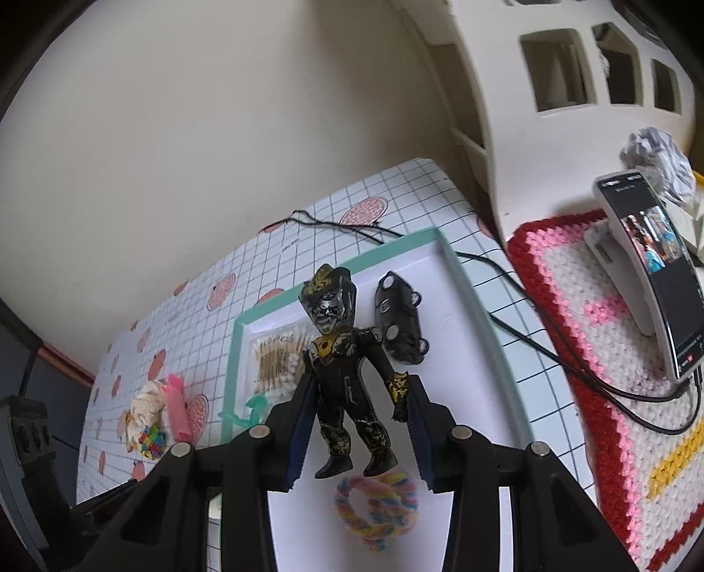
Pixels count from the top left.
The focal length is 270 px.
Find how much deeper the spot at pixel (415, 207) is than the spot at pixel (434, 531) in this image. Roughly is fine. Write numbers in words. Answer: Seventeen centimetres
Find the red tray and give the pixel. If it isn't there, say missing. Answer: missing
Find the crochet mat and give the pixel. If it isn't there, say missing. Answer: (584, 334)
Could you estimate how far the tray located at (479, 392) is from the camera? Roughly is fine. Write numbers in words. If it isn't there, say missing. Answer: Sixteen centimetres
